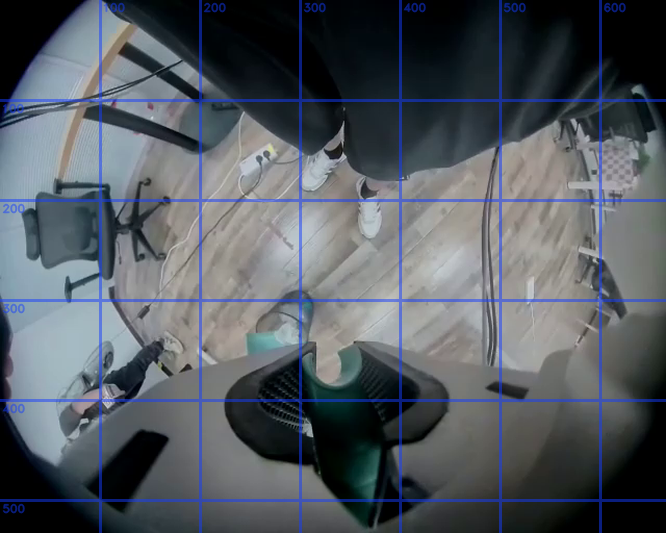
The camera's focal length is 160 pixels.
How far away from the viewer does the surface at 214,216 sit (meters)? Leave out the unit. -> 0.739
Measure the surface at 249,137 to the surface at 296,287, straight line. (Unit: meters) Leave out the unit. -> 0.858
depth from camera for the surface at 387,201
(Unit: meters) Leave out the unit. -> 0.709
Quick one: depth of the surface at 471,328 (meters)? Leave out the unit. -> 0.875
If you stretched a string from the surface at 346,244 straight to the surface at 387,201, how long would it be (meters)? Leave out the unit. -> 0.293
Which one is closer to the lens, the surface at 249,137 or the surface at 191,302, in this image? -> surface at 249,137
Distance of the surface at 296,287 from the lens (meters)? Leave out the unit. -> 0.823
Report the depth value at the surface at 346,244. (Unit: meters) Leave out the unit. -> 0.761
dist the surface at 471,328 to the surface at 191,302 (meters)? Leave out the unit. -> 2.026
